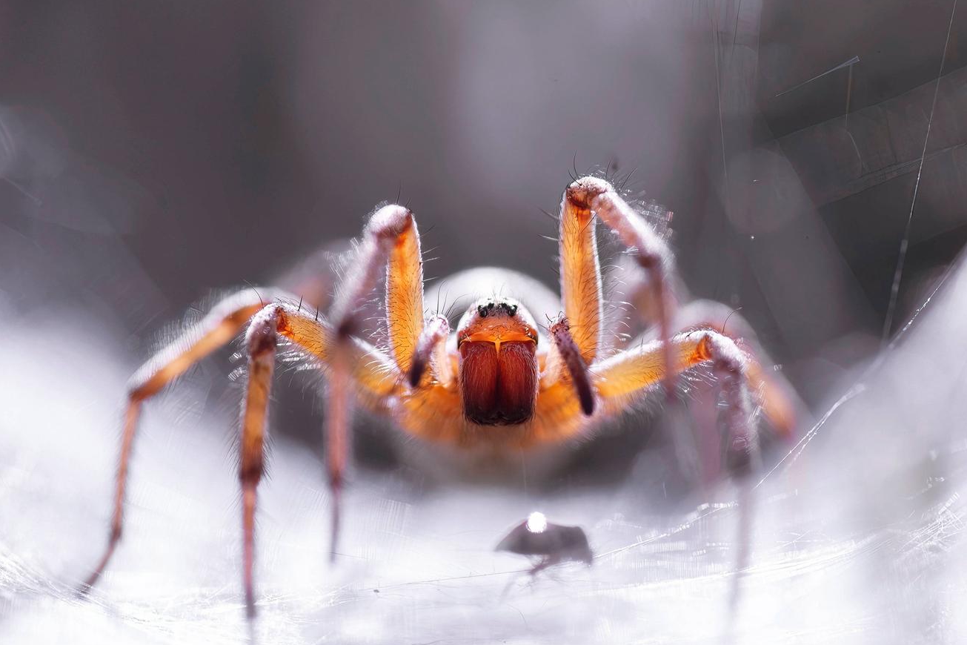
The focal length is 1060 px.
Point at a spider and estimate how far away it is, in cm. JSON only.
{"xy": [474, 358], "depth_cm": 3.7}
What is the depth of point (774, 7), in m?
0.043
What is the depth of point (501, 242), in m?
0.052
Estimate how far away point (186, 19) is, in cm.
4.4
